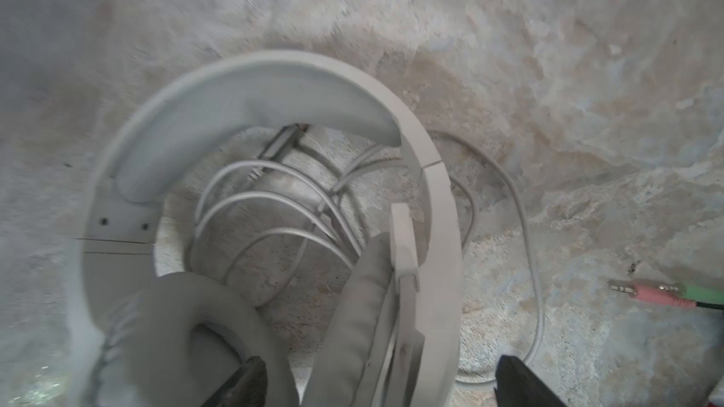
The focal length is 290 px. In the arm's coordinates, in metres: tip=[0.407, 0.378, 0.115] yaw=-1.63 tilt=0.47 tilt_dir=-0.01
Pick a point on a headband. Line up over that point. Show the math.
Headband: pixel (270, 84)
Going straight down, the gripper lands at: (381, 291)
Offset right in the image ≈ -0.054 m
Offset up in the image ≈ 0.109 m
Image right, in the arm's axes = (cos(yaw), sin(yaw)) = (cos(-1.63), sin(-1.63)) = (-0.059, -0.998)
Image up, in the arm's axes = (-sin(yaw), cos(yaw)) = (0.998, -0.059)
Move = offset right × image right + offset up × image up = -0.054 × (-0.059, -0.998) + 0.109 × (0.998, -0.059) = (0.112, 0.047) m
Target = tip + move = (0.407, 0.378) + (0.112, 0.047) = (0.519, 0.425) m
Distance to move = √(0.112² + 0.047²) = 0.121 m
Lined up before moving (within 0.02 m)? 0.121 ≥ 0.02, so no
